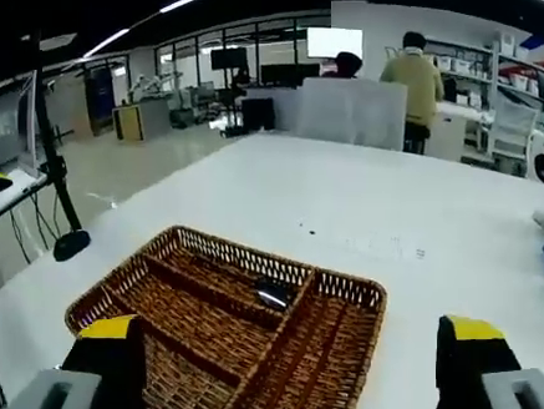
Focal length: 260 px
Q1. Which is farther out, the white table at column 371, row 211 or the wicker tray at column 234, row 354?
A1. the white table

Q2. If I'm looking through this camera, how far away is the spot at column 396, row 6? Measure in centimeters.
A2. approximately 334.6 centimeters

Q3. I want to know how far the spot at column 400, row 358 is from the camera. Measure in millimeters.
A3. approximately 250 millimeters

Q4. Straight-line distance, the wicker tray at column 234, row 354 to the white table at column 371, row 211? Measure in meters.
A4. approximately 0.413 meters

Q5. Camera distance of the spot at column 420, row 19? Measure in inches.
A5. approximately 126.9 inches

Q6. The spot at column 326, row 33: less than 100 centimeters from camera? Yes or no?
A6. no

